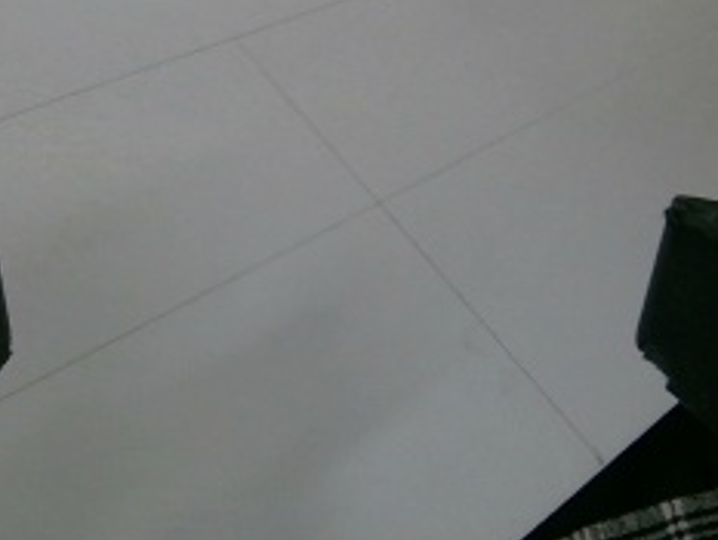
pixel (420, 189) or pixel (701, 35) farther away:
pixel (701, 35)
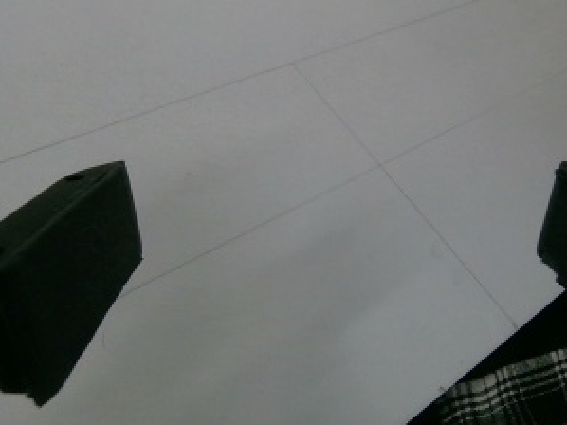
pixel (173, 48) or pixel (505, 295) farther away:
pixel (173, 48)
